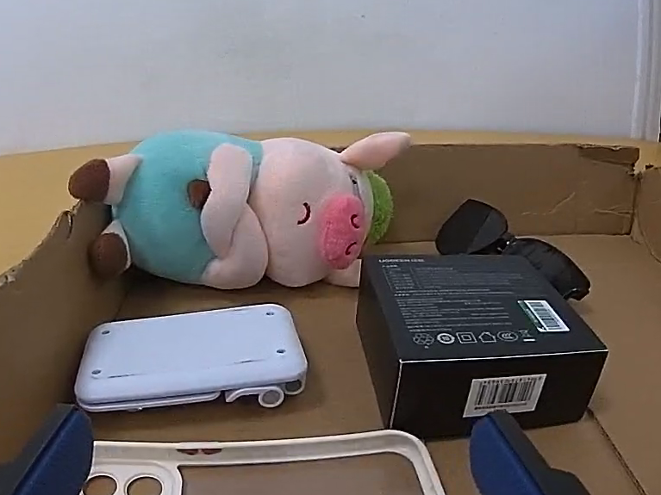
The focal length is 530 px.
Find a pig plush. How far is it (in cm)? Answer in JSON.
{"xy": [216, 210], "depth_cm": 29.2}
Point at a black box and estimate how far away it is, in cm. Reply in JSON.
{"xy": [465, 338], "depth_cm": 20.5}
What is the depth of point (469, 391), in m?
0.20
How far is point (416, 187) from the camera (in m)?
0.39
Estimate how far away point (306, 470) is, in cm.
20.2
